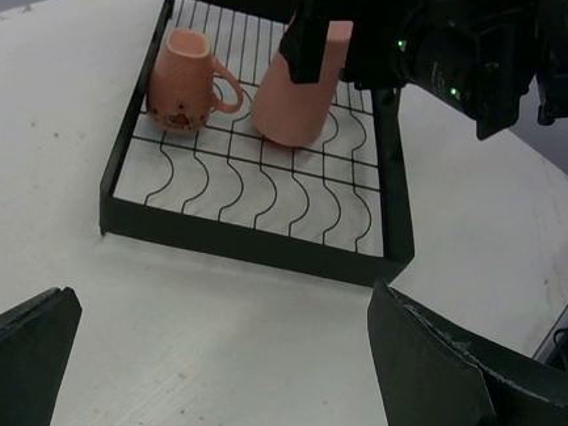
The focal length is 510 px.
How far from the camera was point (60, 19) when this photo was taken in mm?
629

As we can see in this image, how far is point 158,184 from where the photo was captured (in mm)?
507

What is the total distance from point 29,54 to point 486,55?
19.65 inches

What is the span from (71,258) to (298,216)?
0.737 feet

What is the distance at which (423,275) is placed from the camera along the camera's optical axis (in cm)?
55.1

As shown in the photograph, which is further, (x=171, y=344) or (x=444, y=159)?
(x=444, y=159)

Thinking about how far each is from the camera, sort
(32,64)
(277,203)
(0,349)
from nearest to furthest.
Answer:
(0,349), (277,203), (32,64)

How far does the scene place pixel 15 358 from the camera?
4.04 inches

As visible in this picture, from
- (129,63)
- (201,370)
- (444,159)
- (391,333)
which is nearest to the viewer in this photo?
(391,333)

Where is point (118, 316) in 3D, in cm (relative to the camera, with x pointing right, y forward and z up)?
(-14.1, 42.4, -8.9)

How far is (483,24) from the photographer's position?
29.4 centimetres

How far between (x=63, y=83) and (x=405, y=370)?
0.557 metres

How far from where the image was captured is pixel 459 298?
21.59 inches

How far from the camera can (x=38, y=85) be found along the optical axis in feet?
1.812

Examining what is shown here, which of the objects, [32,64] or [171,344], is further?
[32,64]

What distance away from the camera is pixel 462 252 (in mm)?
589

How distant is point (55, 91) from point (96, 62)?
0.230ft

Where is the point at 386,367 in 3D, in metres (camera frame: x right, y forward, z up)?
(0.026, 0.129, -0.039)

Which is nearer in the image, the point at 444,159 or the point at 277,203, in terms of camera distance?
the point at 277,203

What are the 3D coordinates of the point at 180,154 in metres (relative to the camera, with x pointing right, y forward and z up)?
(-0.109, 0.535, 0.062)

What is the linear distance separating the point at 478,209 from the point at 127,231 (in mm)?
424

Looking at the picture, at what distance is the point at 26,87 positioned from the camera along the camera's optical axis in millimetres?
546

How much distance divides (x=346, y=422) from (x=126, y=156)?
330 millimetres
